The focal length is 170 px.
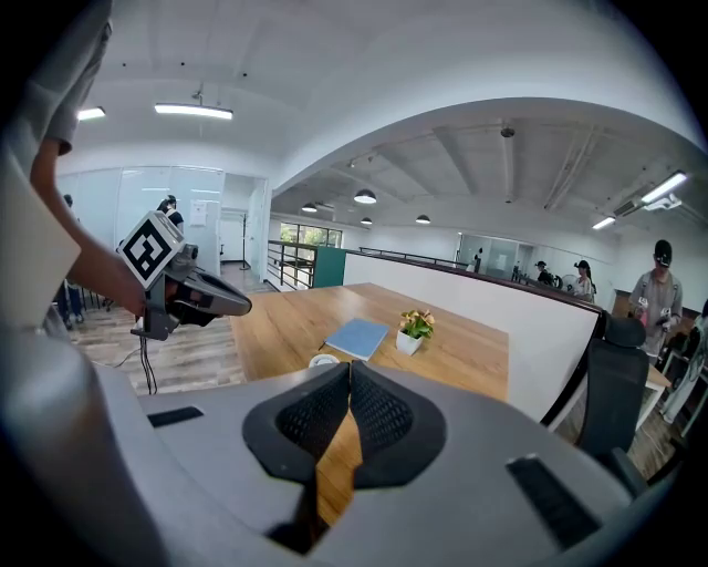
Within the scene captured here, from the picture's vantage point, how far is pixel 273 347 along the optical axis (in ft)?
1.424

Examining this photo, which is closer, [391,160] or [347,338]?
[347,338]

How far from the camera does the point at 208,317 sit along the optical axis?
196mm

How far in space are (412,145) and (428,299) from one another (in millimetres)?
4001

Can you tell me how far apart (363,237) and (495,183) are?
4.867 m

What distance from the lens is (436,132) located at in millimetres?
2559

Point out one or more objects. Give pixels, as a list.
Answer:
- fan (324, 360)

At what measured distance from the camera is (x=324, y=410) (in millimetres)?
76

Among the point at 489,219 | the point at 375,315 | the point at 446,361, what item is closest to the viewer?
the point at 446,361

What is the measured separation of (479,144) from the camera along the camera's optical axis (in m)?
2.486

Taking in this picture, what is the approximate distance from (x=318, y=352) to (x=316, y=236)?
5811 millimetres

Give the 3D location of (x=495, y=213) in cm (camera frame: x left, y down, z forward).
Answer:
(-450.6, -214.3, 422.5)

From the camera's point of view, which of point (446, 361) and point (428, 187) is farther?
point (428, 187)

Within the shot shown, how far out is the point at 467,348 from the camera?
538mm

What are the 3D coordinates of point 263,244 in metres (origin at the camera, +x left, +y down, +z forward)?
(2.131, -0.825, 3.549)

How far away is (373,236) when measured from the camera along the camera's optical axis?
6486 millimetres

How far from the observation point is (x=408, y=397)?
6.5 cm

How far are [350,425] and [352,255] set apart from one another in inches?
54.60
